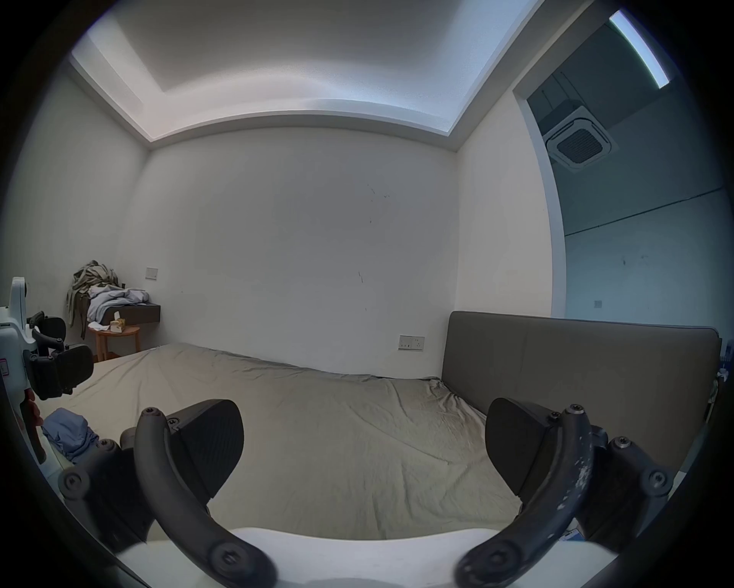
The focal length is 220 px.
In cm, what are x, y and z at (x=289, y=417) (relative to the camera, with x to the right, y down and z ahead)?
(-30.9, 48.8, 74.5)

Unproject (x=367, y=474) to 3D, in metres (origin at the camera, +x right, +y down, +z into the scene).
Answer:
(0.001, 0.517, 0.485)

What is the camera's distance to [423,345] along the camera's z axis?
144.5 cm

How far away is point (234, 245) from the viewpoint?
4.387 feet

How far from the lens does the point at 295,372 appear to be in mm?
1258

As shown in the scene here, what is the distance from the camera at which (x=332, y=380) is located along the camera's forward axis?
48.16 inches

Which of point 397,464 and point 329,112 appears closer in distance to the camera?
point 397,464

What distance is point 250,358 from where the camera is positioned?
131.9 centimetres

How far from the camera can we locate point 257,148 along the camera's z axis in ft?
4.477

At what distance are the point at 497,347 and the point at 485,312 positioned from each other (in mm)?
241

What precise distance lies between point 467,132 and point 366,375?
198.7 cm

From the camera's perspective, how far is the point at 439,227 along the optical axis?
1486 mm

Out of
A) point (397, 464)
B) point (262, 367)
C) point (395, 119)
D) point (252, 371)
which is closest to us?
point (397, 464)

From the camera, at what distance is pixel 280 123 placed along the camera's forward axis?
1.348 meters

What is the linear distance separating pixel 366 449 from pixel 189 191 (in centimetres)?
215.5

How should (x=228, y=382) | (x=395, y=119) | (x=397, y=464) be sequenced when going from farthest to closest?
(x=395, y=119) > (x=228, y=382) > (x=397, y=464)

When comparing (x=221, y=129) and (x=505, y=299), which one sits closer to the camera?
(x=505, y=299)

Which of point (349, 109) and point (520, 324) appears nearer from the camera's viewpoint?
point (520, 324)

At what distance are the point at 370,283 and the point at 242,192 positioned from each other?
1191 mm

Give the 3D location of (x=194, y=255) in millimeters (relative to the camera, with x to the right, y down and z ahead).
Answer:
(-1324, -300, 1298)

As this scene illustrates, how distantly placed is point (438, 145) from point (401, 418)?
1987 mm

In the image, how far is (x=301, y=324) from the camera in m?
1.373

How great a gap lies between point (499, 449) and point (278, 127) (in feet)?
7.043
